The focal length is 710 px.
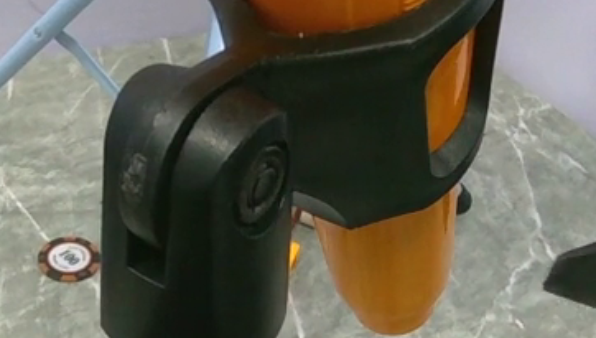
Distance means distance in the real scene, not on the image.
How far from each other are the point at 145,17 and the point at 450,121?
0.616 metres

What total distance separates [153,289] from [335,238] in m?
0.072

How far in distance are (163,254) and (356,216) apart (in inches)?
1.69

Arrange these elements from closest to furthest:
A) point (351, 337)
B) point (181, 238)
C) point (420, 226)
point (181, 238) → point (420, 226) → point (351, 337)

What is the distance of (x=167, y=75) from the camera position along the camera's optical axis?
0.085 meters

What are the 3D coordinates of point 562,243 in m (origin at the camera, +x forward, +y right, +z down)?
(0.571, 0.204, 0.059)

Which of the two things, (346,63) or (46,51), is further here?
(46,51)

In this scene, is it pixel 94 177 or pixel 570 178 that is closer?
pixel 94 177

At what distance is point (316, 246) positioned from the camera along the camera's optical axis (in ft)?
1.666

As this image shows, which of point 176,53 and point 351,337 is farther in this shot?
point 176,53

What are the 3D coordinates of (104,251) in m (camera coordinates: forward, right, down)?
(0.090, -0.025, 0.011)

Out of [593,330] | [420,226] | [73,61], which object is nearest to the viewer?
[420,226]

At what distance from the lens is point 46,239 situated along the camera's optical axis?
0.459m

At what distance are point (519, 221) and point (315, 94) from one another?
518 mm

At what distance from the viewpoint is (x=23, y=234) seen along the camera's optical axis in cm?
45.8

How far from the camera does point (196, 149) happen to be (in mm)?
80

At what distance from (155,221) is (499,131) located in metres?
0.644

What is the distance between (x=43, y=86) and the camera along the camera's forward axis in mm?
605

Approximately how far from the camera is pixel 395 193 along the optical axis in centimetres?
11.6

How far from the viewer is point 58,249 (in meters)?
0.451

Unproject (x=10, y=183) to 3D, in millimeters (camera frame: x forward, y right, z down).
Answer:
(496, -207, 10)

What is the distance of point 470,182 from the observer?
613mm
